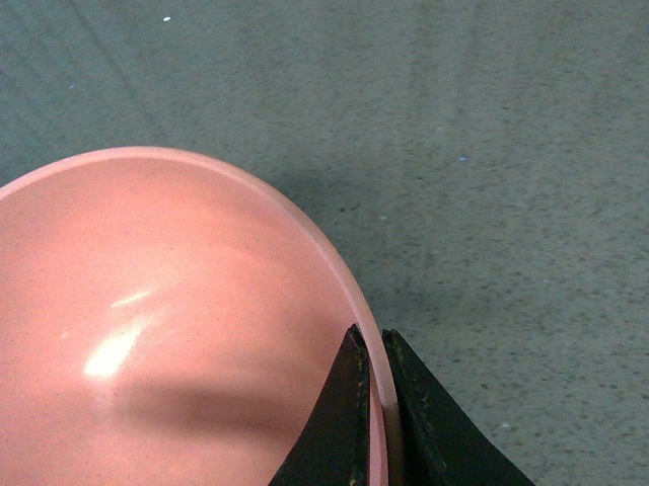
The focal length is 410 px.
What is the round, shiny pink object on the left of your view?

It is a bowl.

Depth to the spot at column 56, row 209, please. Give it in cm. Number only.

11.4

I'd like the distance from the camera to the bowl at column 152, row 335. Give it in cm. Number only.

14.1

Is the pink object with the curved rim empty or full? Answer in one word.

Empty

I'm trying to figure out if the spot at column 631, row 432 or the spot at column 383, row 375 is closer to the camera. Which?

spot at column 383, row 375

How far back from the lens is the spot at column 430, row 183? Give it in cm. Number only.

28.8

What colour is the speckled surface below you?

Dark greenish grey

